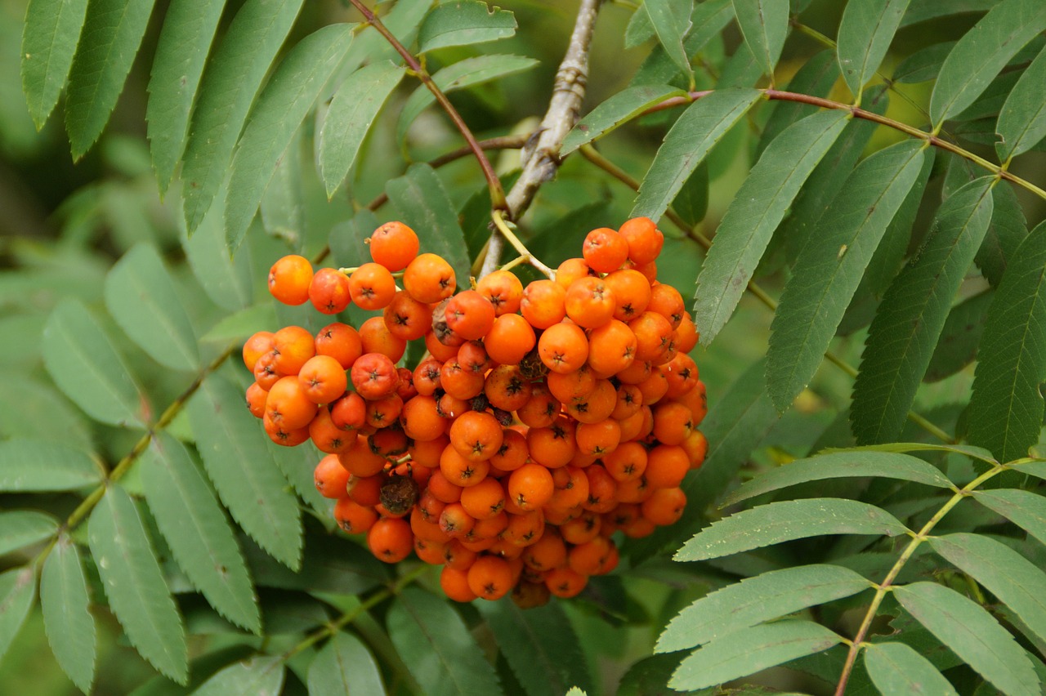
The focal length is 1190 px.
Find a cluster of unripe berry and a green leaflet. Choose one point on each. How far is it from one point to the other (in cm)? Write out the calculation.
Cluster of unripe berry: at (492, 408), depth: about 21.9 cm
Green leaflet: at (836, 266), depth: about 22.5 cm
Difference in the image plane: about 7.0 cm
Depth difference = 22.5 - 21.9 = 0.6 cm
Total distance = sqrt(difference in the image plane^2 + depth difference^2) = sqrt(7.0^2 + 0.6^2) = 7.0 cm
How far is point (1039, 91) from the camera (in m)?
0.232
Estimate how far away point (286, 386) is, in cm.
21.6
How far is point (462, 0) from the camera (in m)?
0.254
